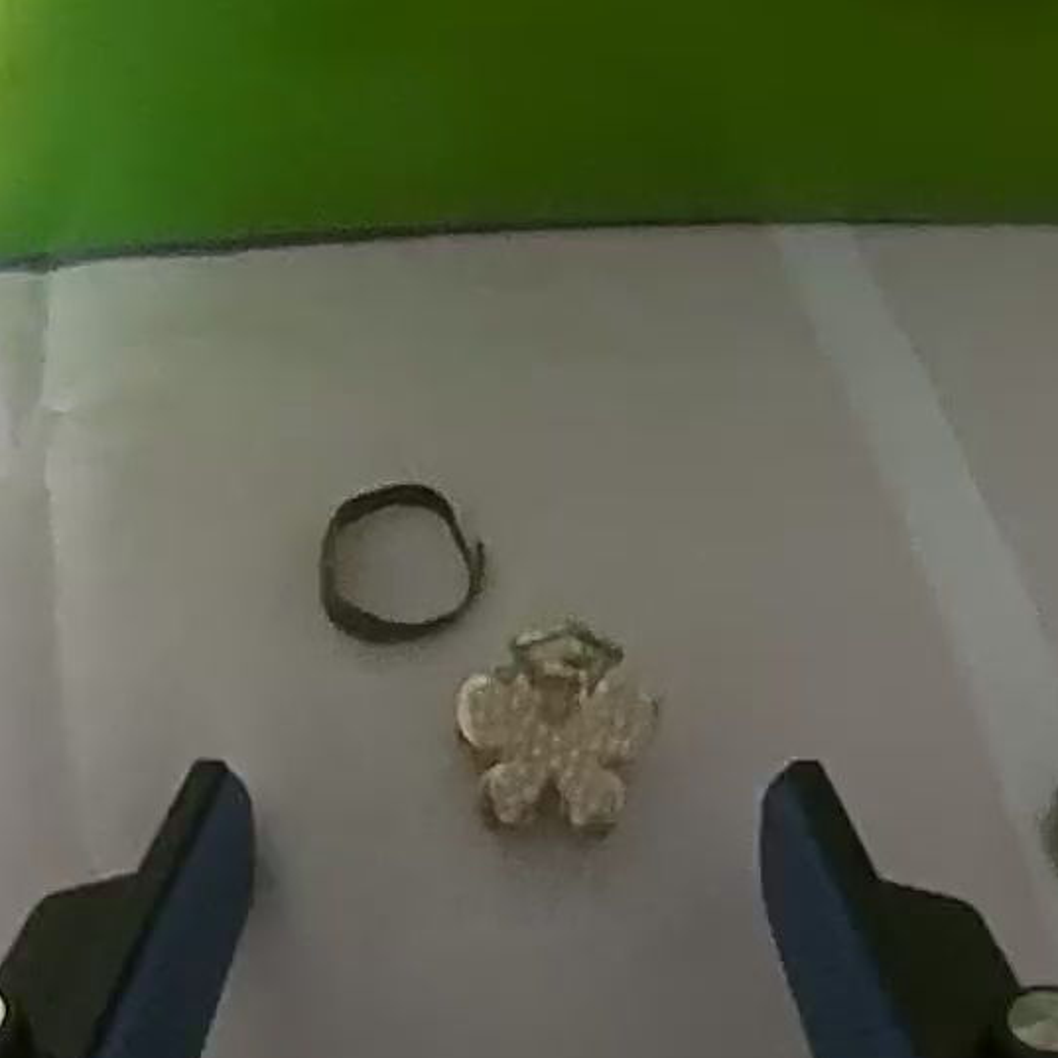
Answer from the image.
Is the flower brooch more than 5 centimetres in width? no
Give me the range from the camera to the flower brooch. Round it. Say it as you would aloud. thirteen centimetres
